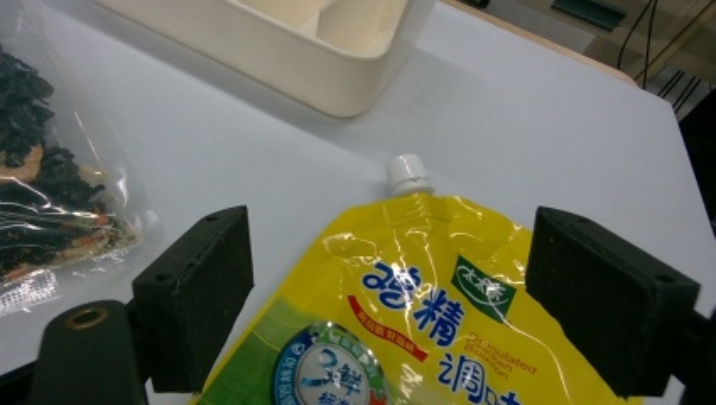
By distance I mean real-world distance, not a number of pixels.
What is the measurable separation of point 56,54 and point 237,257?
0.680 ft

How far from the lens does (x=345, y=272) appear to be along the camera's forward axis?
15.5 centimetres

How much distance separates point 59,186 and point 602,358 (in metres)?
0.20

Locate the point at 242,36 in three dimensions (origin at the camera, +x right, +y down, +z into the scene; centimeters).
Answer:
(-6.2, -9.0, 19.8)

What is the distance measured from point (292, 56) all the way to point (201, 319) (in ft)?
0.52

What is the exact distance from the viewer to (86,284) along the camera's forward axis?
0.14 metres

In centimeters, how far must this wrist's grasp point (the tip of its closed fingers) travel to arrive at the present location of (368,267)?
5.3

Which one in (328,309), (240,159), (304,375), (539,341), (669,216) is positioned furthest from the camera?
(669,216)

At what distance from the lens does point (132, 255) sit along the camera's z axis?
0.490 ft

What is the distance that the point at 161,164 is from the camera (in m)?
0.18

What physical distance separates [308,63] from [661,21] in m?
1.38

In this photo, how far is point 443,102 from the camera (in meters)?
0.26

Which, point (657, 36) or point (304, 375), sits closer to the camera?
point (304, 375)

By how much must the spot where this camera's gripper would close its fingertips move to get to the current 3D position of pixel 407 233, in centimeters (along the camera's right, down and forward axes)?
(1.5, 0.8, 6.1)

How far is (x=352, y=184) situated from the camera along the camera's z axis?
0.651 feet

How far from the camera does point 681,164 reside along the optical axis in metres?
0.29

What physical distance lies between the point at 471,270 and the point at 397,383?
6.9cm

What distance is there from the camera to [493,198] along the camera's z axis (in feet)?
0.71

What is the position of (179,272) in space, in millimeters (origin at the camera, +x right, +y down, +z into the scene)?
(-31, 12, 64)

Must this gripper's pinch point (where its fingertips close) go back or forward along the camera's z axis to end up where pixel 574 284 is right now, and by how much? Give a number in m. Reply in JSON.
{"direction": "back", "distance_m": 0.032}

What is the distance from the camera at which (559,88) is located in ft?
1.04

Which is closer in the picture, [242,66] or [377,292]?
[377,292]

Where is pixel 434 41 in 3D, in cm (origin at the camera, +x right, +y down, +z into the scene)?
(6.6, -13.8, 31.3)

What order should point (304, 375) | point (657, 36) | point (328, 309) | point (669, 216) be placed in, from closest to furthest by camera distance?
point (304, 375) < point (328, 309) < point (669, 216) < point (657, 36)

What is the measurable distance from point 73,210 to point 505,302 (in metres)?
0.20

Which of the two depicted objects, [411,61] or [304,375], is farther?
[411,61]

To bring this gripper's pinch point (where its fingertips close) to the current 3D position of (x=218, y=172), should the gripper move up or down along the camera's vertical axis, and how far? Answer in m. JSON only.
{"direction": "up", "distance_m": 0.021}
